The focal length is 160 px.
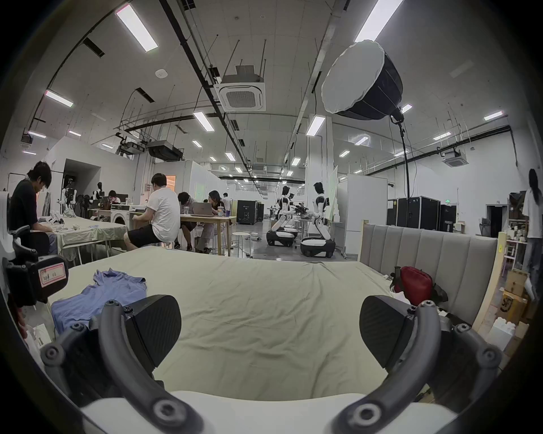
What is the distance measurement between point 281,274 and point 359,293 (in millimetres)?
493

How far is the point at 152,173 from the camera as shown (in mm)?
6406

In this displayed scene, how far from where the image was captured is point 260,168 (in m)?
8.52

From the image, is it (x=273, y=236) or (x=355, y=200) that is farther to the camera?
(x=273, y=236)

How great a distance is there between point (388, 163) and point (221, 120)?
26.138 ft

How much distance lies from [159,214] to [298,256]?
256.2 centimetres

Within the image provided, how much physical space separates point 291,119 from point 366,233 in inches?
260.09

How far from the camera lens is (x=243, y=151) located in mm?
8328

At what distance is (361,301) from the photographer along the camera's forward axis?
0.62 m

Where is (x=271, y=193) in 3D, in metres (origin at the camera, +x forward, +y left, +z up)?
(8.239, -0.025, 1.201)

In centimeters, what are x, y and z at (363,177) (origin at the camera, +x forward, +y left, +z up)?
(300.2, -196.5, 85.0)

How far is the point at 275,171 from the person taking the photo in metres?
8.42

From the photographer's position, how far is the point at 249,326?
0.46 metres

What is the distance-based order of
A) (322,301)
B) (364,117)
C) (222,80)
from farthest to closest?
1. (222,80)
2. (364,117)
3. (322,301)

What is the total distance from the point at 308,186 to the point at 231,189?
4.32 metres

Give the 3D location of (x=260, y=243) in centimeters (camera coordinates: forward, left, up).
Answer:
(416.6, 27.6, -70.0)

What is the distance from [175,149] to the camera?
5.95 meters

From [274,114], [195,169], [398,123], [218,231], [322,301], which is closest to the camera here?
[322,301]

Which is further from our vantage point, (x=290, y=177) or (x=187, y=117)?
(x=290, y=177)

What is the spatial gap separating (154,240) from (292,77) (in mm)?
5379

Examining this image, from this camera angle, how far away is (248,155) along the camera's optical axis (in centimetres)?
851.4

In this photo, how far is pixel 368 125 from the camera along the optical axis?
18.093 ft

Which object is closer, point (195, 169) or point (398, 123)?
point (398, 123)
